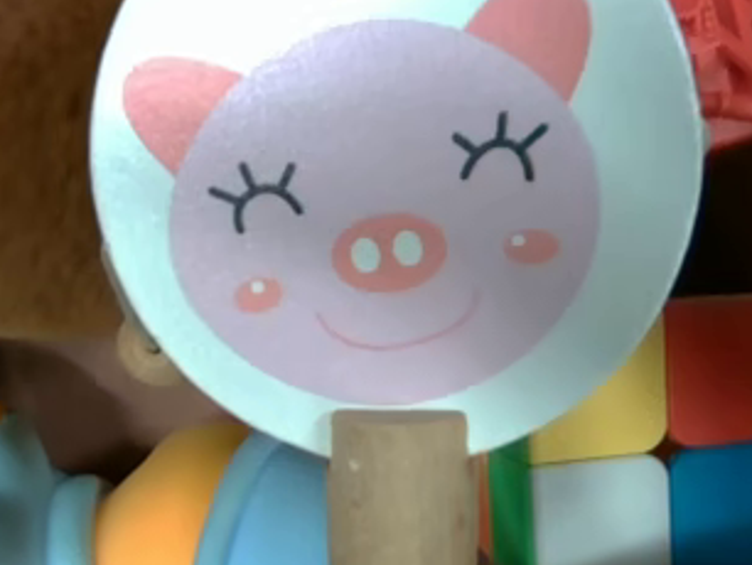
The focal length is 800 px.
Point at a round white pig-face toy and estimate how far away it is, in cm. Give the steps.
Location: (374, 251)
Edges: (99, 202), (691, 202)
Size in the image = 691 − 99 = 592 px
True size ≈ 5.3 cm
Distance from the camera = focal length × true size / size in the image = 800 × 5.3 / 592 = 7.2 cm
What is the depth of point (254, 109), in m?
0.068
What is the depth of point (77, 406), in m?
0.162
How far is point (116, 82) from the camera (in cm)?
6.7
